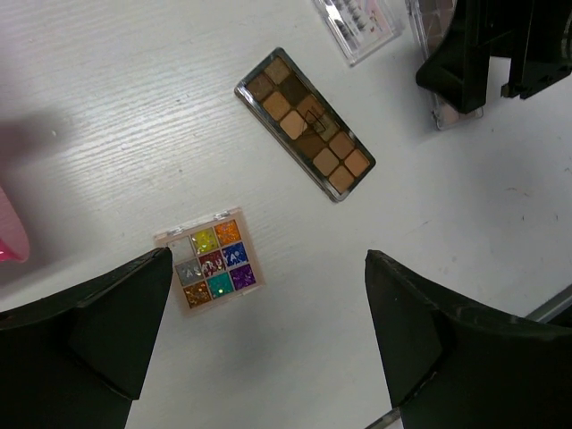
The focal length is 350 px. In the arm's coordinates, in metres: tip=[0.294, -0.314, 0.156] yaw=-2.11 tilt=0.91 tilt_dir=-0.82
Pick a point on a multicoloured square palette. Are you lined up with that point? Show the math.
Multicoloured square palette: at (210, 271)
Where the gripper would land, going straight down: (216, 235)
Gap right in the image ≈ -0.005 m
Gap up in the image ≈ -0.029 m
Image right, in the arm's axes = (cos(yaw), sin(yaw)) = (cos(-2.11), sin(-2.11)) = (-0.513, -0.858)
Image up, in the arm's axes = (-sin(yaw), cos(yaw)) = (0.858, -0.513)
Move = gap right · image right + gap up · image up = -0.005 · (-0.513, -0.858) + (-0.029) · (0.858, -0.513) = (-0.022, 0.019) m
New position = tip + move = (0.294, -0.314) + (-0.022, 0.019) = (0.272, -0.295) m
Length of the move = √((-0.022)² + 0.019²) = 0.029 m
Lined up (within 0.02 m)? 0.029 ≥ 0.02, so no
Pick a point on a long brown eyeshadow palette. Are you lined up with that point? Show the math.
Long brown eyeshadow palette: at (305, 122)
Where the gripper would land, going straight down: (216, 235)
Gap right in the image ≈ 0.073 m
Gap up in the image ≈ 0.094 m
Image right, in the arm's axes = (cos(yaw), sin(yaw)) = (cos(-2.11), sin(-2.11)) = (-0.513, -0.858)
Image up, in the arm's axes = (-sin(yaw), cos(yaw)) = (0.858, -0.513)
Move = gap right · image right + gap up · image up = 0.073 · (-0.513, -0.858) + 0.094 · (0.858, -0.513) = (0.043, -0.111) m
New position = tip + move = (0.294, -0.314) + (0.043, -0.111) = (0.337, -0.425) m
Length of the move = √(0.043² + (-0.111)²) = 0.119 m
Lined up (within 0.02 m)? 0.119 ≥ 0.02, so no
